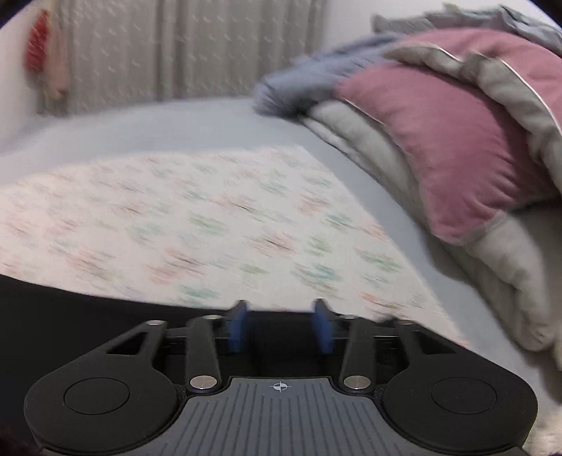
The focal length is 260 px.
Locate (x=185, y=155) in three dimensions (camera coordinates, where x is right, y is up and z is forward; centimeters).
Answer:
(-19.1, 16.9, 45.3)

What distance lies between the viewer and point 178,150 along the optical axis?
47.9 centimetres

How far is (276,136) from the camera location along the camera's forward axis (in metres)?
0.582

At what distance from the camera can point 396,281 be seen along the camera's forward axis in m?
0.254

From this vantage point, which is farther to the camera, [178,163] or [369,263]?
[178,163]

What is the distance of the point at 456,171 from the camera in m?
0.246

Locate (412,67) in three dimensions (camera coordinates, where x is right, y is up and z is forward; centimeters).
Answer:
(23.5, 32.8, 36.4)

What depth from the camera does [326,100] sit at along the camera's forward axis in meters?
0.665

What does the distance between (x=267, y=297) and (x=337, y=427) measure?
0.184m

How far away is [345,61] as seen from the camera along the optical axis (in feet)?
2.194

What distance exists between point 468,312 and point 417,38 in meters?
0.476

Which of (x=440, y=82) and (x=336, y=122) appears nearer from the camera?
(x=440, y=82)

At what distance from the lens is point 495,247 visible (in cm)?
22.6

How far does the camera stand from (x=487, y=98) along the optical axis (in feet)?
0.752

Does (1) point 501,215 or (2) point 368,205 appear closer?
(1) point 501,215

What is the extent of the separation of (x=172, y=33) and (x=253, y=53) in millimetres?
686

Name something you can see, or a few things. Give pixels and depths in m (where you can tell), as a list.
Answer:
- pants (88, 309)
- grey bed sheet (176, 123): 0.650 m
- floral cloth (211, 225): 0.295 m

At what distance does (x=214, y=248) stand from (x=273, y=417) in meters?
0.233
